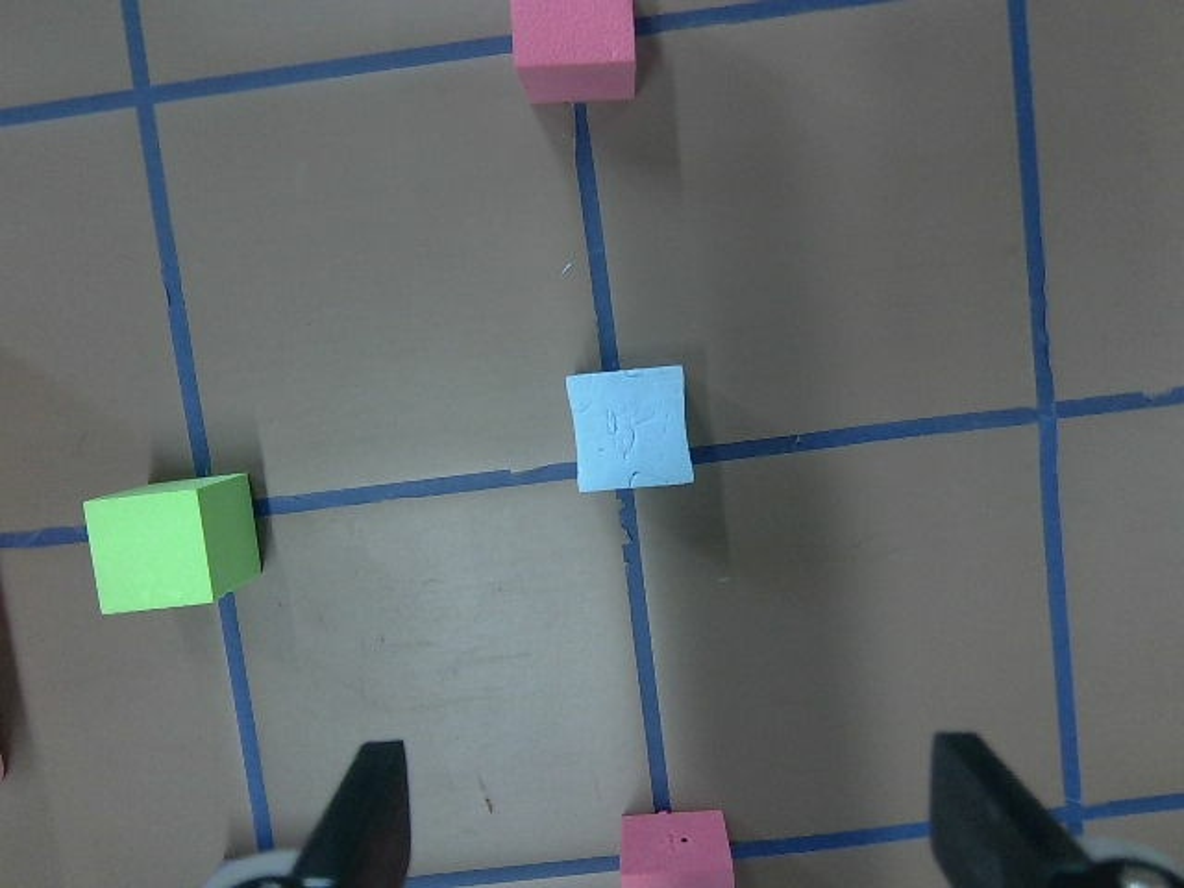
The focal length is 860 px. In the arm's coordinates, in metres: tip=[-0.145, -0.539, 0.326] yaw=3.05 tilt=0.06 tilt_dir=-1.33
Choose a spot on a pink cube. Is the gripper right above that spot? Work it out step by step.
Pink cube: at (668, 850)
Spot straight below the gripper: (634, 513)
Gap right in the image ~ 0.016 m
Gap up in the image ~ -0.184 m
Image right, in the arm's axes = (cos(yaw), sin(yaw)) = (cos(3.05), sin(3.05)) = (-0.996, 0.091)
Image up, in the arm's axes = (-sin(yaw), cos(yaw)) = (-0.091, -0.996)
Move = gap right * image right + gap up * image up = 0.016 * (-0.996, 0.091) + (-0.184) * (-0.091, -0.996) = (0.001, 0.185) m
New position = tip + move = (-0.145, -0.539) + (0.001, 0.185) = (-0.144, -0.354) m
Distance to move = sqrt(0.001**2 + 0.185**2) = 0.185 m
Lined up (within 0.02 m)? 0.185 >= 0.02, so no
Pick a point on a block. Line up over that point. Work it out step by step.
Block: at (174, 544)
Spot straight below the gripper: (634, 513)
Gap right in the image ~ -0.236 m
Gap up in the image ~ -0.005 m
Image right, in the arm's axes = (cos(yaw), sin(yaw)) = (cos(3.05), sin(3.05)) = (-0.996, 0.091)
Image up, in the arm's axes = (-sin(yaw), cos(yaw)) = (-0.091, -0.996)
Move = gap right * image right + gap up * image up = -0.236 * (-0.996, 0.091) + (-0.005) * (-0.091, -0.996) = (0.236, -0.016) m
New position = tip + move = (-0.145, -0.539) + (0.236, -0.016) = (0.091, -0.555) m
Distance to move = sqrt(0.236**2 + (-0.016)**2) = 0.237 m
Lined up before the move (within 0.02 m)? 0.237 >= 0.02, so no
